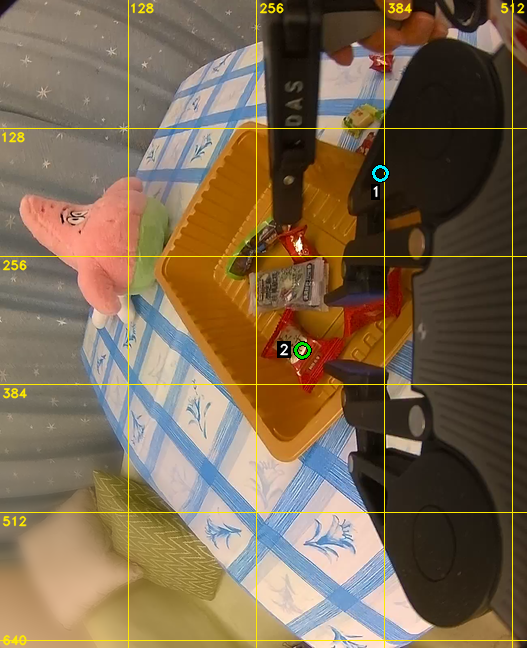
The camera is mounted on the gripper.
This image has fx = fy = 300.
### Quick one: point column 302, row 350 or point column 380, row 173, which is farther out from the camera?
point column 302, row 350

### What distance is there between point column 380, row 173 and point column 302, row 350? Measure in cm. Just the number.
18.0

